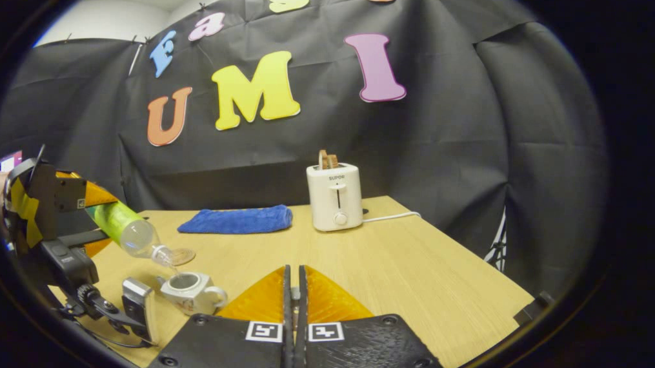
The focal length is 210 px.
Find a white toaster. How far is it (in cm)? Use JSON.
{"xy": [335, 189], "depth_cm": 45.3}
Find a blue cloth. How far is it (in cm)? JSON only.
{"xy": [254, 220], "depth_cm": 57.3}
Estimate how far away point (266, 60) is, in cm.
69.4
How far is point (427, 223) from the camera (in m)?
0.40
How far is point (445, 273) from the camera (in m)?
0.21
